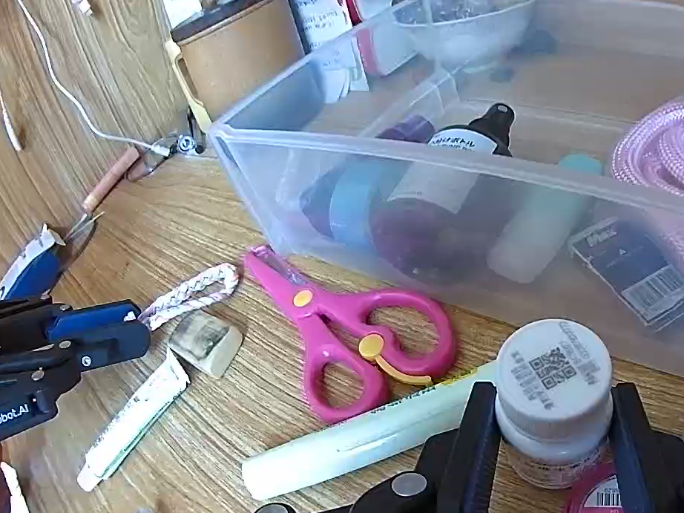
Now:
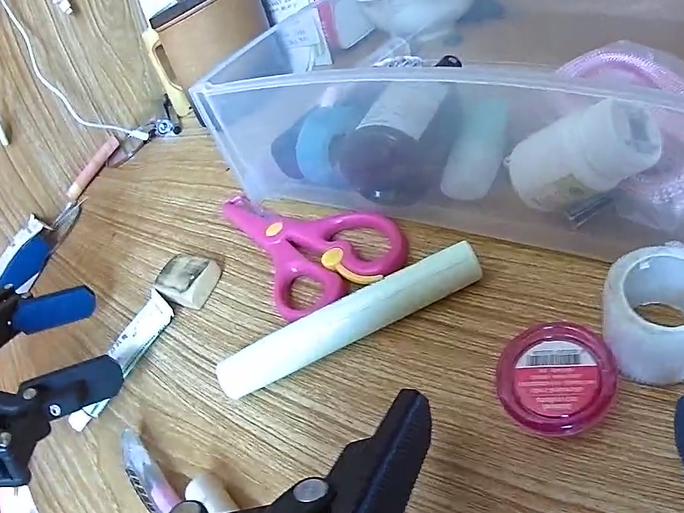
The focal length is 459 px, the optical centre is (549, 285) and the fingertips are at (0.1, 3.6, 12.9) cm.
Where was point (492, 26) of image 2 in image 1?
[547, 61]
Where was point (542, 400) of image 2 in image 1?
out of view
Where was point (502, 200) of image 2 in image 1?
[564, 287]
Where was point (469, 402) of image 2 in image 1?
out of view
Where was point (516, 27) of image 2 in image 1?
[573, 64]
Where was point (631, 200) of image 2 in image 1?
out of view
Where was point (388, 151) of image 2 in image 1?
[430, 226]
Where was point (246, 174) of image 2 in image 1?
[271, 226]
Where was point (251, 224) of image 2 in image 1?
[277, 287]
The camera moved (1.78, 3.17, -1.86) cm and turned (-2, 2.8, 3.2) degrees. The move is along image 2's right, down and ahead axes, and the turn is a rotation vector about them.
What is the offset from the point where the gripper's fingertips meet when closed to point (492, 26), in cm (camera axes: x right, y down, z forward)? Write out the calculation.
Match in image 1: (547, 61)
Lens distortion: too large to triangulate
Depth by eye ≈ 25.7 cm
Right of the camera ≈ -3.6 cm
Down from the camera ≈ -16.5 cm
Offset = (right, down, depth) − fingertips = (-3.6, -16.5, 25.7) − (0.1, 3.6, 12.9) = (-3.7, -20.1, 12.8) cm
Would closing now pinch that exact spot? no
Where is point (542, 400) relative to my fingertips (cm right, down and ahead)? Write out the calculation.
Match in image 1: out of view, so can't triangulate
Depth by eye ≈ 12.8 cm
Right of the camera = (x − centre x) × depth ÷ focal length = (542 − 549) × 12.8 ÷ 459 = -0.2 cm
Down from the camera = (y − centre y) × depth ÷ focal length = (400 − 285) × 12.8 ÷ 459 = 3.2 cm
Offset = (right, down, depth) − fingertips = (-0.2, 3.2, 12.8) − (0.1, 3.6, 12.9) = (-0.3, -0.4, -0.1) cm
Would closing now pinch that exact spot? yes
